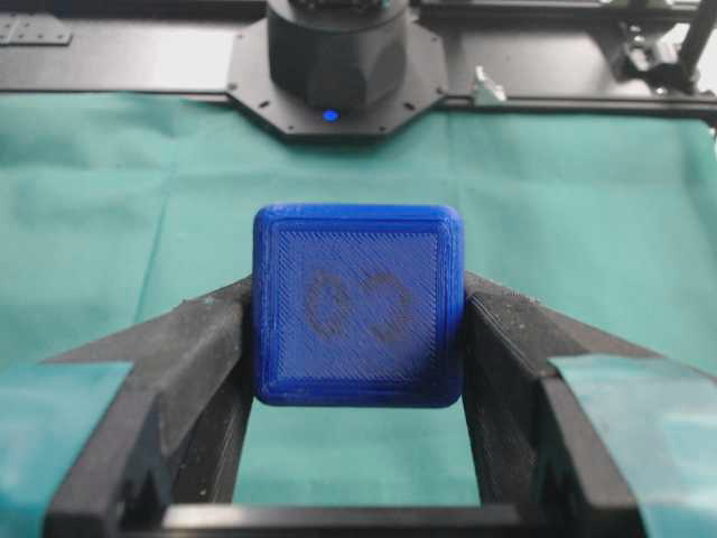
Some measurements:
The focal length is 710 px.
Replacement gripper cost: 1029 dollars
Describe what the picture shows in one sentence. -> A gripper with dark fingers holds a blue cube with faint dark markings above a green cloth, with a dark round base mounted on a metal frame in the background.
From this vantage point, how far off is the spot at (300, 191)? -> 589 millimeters.
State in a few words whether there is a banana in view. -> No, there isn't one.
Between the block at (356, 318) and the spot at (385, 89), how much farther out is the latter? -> 471 millimeters.
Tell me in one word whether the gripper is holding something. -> Yes
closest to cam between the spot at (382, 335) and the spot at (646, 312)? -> The spot at (382, 335).
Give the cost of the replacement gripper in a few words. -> 1029 dollars
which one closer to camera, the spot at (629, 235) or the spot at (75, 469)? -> The spot at (75, 469).
